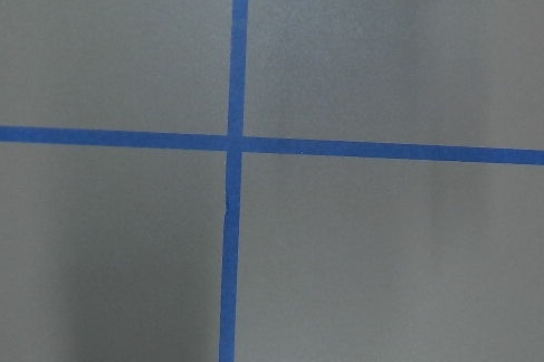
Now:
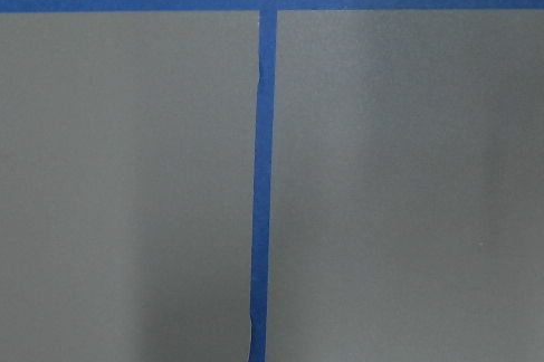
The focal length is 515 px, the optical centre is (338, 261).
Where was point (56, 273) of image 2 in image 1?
out of view
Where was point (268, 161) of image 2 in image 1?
[233, 280]
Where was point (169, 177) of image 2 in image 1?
[141, 294]
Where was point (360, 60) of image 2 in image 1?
[313, 196]
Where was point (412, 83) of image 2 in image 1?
[357, 216]
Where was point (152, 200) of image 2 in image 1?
[124, 315]
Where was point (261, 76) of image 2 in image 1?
[227, 206]
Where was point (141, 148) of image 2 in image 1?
[114, 267]
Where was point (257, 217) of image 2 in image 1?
[222, 329]
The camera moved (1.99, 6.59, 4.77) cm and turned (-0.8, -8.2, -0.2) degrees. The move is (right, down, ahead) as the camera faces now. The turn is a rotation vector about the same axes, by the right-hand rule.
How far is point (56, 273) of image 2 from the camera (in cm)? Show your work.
Same point in image 1: out of view, so can't triangulate
Estimated depth ≈ 31.0 cm
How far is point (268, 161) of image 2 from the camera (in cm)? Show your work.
Same point in image 1: (233, 280)
Lens distortion: small
With the camera's turn undone = (233, 280) rotated by (0.8, 8.2, 0.2) degrees = (308, 272)
Disparity in y = 272 - 161 = 111 px
Pixels from centre = 272 - 261 = 11 px
Depth = (focal length × move down - pixels from centre × move ahead) / disparity = (515 × 6.59 - 11 × 4.77) / 111 = (3393.85 - 52.47) / 111 = 3341.38 / 111 = 30.1 cm
